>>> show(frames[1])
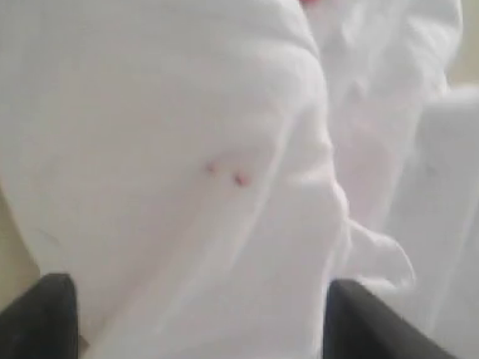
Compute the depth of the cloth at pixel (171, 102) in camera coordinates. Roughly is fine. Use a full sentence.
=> The distance between the lens and the cloth at pixel (171, 102) is 0.18m.
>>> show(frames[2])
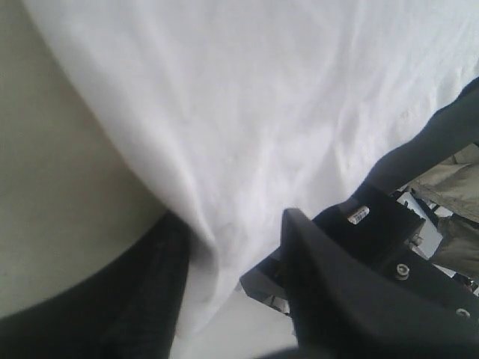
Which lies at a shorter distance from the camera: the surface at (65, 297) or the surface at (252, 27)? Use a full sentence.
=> Of the surface at (65, 297) and the surface at (252, 27), the one in front from the camera's view is the surface at (65, 297).
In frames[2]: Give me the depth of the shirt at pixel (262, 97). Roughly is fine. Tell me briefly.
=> The shirt at pixel (262, 97) sits 0.12m from the camera.
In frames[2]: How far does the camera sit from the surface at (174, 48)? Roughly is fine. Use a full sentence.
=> The range from the camera to the surface at (174, 48) is 0.09m.
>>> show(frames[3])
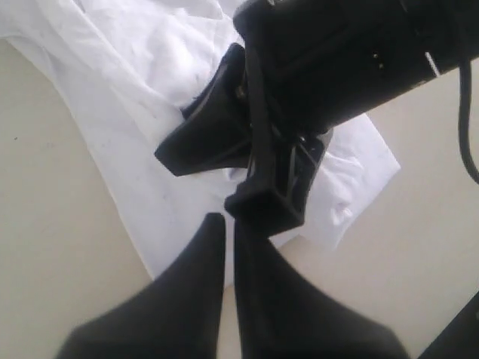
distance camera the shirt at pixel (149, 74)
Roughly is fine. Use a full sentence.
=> The estimated depth of the shirt at pixel (149, 74) from the camera is 0.31m.
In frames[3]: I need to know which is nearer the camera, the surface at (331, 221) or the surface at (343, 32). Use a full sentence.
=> Comparing the surface at (331, 221) and the surface at (343, 32), the smaller distance from the camera belongs to the surface at (343, 32).
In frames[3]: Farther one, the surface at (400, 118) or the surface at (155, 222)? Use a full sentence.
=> When the surface at (400, 118) and the surface at (155, 222) are compared by camera distance, the farther is the surface at (400, 118).
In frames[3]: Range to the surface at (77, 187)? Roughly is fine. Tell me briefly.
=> Measured from the camera, the surface at (77, 187) is 0.29m away.
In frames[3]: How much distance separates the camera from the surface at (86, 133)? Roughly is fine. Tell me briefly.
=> From the lens, the surface at (86, 133) is about 0.29m away.
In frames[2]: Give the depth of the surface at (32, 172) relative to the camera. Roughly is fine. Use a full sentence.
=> From where the picture was taken, the surface at (32, 172) is about 0.09m away.
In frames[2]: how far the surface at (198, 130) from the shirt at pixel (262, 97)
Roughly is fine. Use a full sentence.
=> Measured point to point, the surface at (198, 130) and the shirt at pixel (262, 97) are 0.03m apart.
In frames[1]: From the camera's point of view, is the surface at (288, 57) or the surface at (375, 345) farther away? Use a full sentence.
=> Between the surface at (288, 57) and the surface at (375, 345), the one that lies farther from the camera is the surface at (288, 57).
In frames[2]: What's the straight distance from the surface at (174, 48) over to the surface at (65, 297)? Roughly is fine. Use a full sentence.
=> A string stretched from the surface at (174, 48) to the surface at (65, 297) would measure 0.06m.
